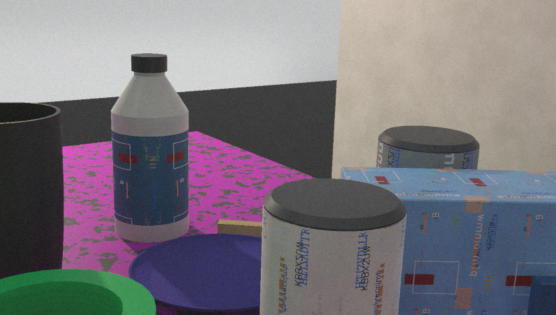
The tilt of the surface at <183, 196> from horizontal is 90 deg.
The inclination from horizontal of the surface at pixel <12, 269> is 85 deg.
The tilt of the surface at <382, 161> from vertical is 0 deg.
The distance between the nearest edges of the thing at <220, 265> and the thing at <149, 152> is 21 mm.
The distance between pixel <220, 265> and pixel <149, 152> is 110 mm.
